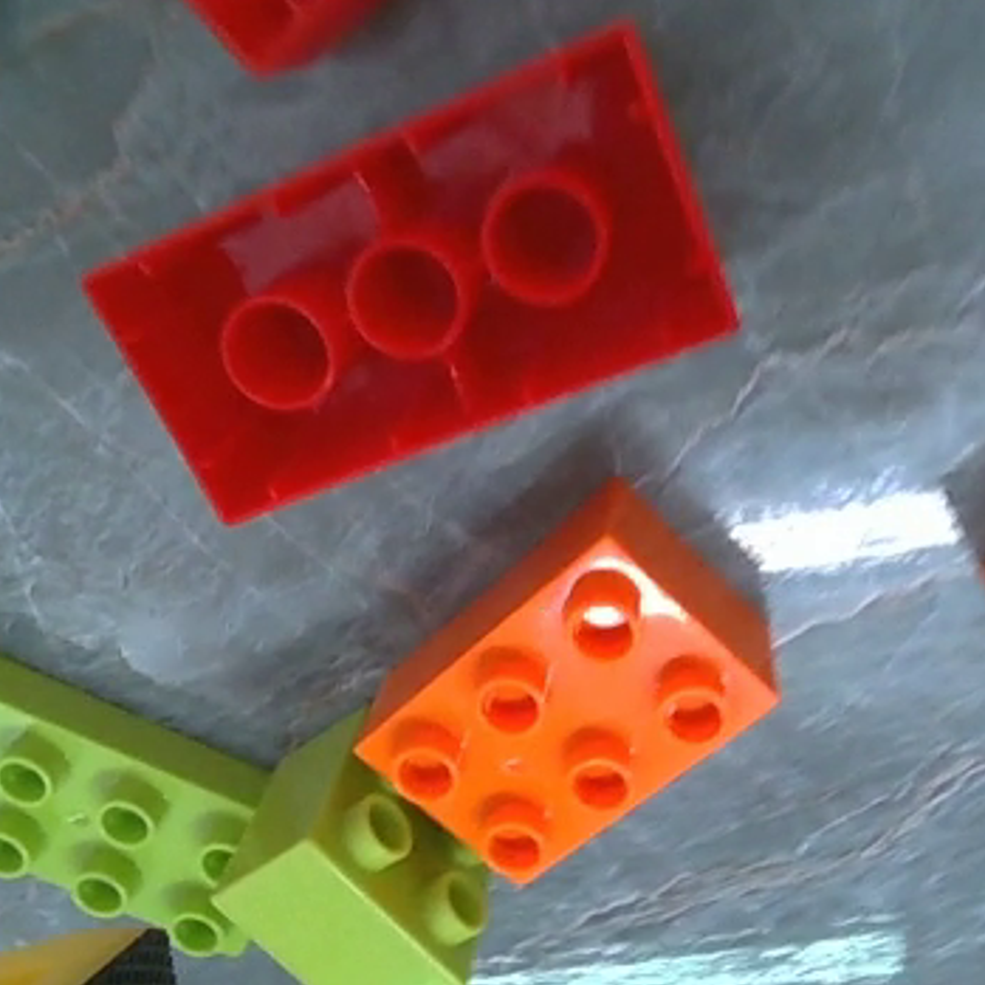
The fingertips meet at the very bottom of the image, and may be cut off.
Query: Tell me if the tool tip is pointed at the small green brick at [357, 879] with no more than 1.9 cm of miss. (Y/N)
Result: N
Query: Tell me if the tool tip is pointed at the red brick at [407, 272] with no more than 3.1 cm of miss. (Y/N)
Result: N
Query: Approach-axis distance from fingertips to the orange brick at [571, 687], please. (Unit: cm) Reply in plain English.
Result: The axial distance from the jaws to the orange brick at [571, 687] is 5.1 cm.
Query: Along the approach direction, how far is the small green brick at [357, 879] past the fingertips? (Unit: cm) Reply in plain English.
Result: The along-axis distance from the fingertips to the small green brick at [357, 879] works out to 4.2 cm.
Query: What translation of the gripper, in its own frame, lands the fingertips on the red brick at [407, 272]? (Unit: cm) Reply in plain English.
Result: Measured from the fingertips in the gripper's frame, the red brick at [407, 272] lies 2.0 cm to the left, 4.9 cm up and 5.3 cm forward.
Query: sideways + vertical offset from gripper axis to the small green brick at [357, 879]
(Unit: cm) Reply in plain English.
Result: In the tool frame, pointing the fingers straight at the small green brick at [357, 879] calls for a shift of 3.0 cm to the left and 2.6 cm down.
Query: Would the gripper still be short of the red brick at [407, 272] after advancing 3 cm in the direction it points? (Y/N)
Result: Y
